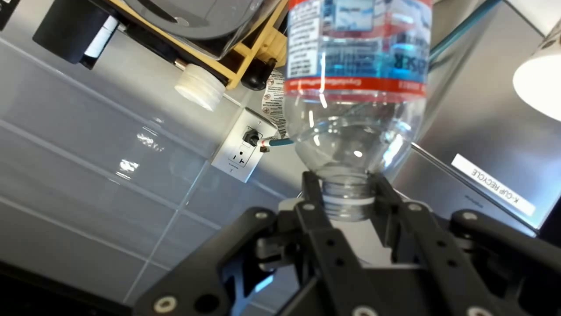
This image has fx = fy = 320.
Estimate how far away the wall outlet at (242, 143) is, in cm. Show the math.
Real span ≈ 6.7 cm
Endpoints: (227, 135), (261, 155)
Span in the image = √((261 − 227)² + (155 − 135)²) = 39 px
Depth = focal length × real span ÷ span in the image = 320 × 6.7 ÷ 39 = 55.0 cm
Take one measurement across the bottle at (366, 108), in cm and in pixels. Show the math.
Real span ≈ 6.4 cm
Endpoints: (284, 104), (423, 112)
Span in the image = √((423 − 284)² + (112 − 104)²) = 139 px
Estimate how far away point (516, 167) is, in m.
0.331
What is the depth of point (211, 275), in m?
0.089
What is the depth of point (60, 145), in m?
0.482
